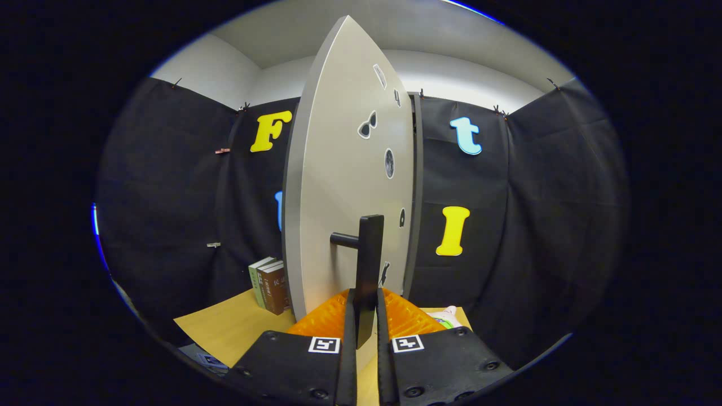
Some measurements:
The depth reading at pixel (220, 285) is 85.9 cm.
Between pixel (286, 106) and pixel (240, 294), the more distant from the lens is pixel (286, 106).
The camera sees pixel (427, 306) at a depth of 86.7 cm.
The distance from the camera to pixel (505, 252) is 73.6 cm.
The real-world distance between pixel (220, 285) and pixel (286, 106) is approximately 137.0 cm.
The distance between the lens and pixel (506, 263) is 72.0 cm.
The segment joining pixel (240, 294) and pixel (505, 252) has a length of 139.6 cm.
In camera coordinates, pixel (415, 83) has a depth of 77.4 cm.
